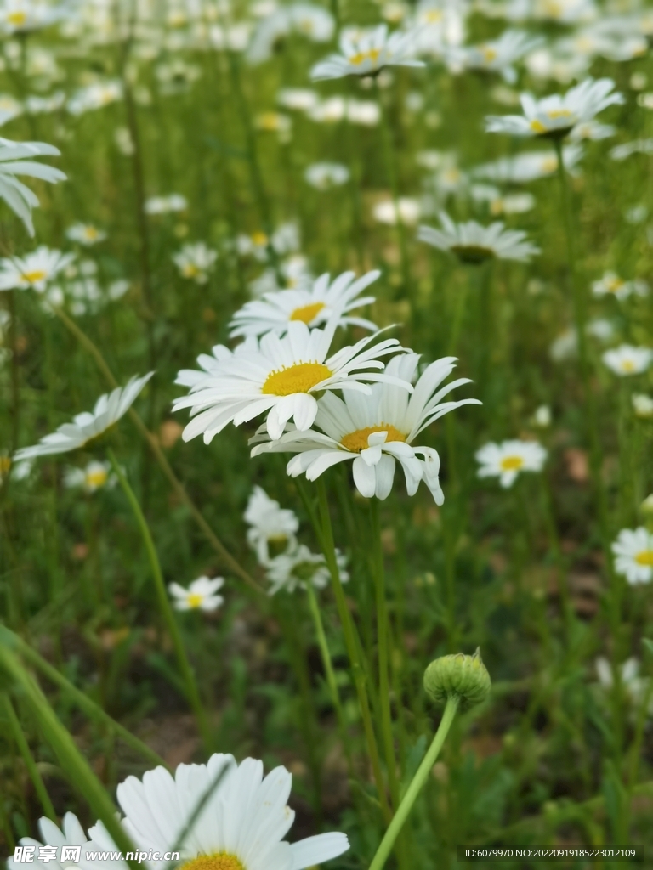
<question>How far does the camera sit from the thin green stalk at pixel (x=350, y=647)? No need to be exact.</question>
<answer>0.34 m</answer>
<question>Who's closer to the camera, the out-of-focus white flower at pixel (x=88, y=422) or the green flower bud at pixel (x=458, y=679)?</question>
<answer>The green flower bud</answer>
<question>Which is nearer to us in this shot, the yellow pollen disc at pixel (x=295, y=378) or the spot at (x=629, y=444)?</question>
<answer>The yellow pollen disc at pixel (x=295, y=378)</answer>
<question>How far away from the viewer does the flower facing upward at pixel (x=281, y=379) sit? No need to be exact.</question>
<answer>0.35 m</answer>
